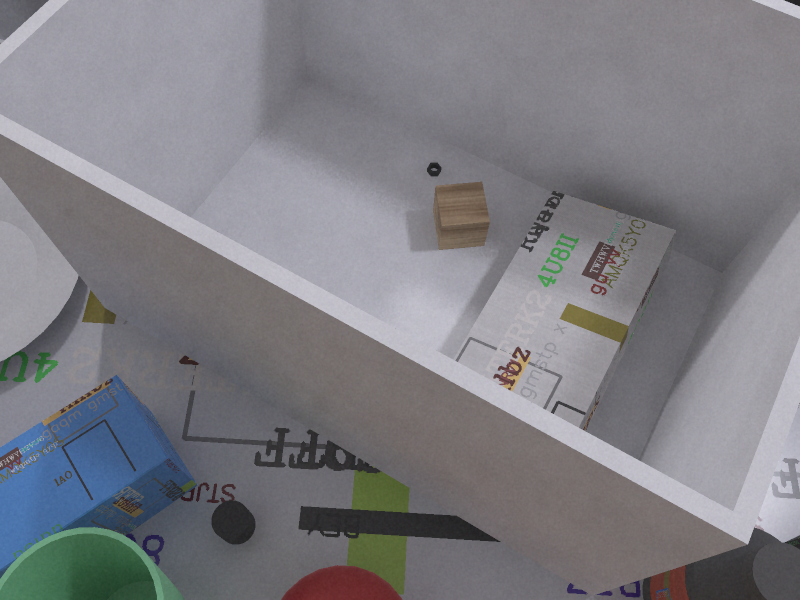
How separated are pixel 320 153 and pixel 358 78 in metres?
0.066

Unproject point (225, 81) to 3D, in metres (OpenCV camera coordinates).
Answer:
(-0.121, -0.152, 0.522)

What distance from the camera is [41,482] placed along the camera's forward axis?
0.411 m

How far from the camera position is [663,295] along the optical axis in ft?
1.785

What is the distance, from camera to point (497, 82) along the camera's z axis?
0.515 meters

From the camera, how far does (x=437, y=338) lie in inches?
20.74

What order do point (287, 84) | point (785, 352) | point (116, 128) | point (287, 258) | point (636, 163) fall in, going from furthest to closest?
point (287, 84), point (287, 258), point (636, 163), point (116, 128), point (785, 352)

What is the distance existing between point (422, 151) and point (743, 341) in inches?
11.86

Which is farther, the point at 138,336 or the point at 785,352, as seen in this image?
the point at 138,336

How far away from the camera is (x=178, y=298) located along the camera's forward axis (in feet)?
1.318

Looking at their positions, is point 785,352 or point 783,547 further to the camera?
point 783,547

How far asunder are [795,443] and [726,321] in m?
0.121

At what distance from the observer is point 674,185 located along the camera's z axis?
1.659 ft

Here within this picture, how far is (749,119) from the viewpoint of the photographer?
43.1 cm

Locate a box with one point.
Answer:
[568, 306]

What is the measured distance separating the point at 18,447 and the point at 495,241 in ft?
1.123

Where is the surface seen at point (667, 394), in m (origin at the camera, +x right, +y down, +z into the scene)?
(0.182, 0.064, 0.511)

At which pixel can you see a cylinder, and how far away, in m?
[233, 522], 0.450 m

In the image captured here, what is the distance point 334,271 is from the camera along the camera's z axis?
1.801 feet
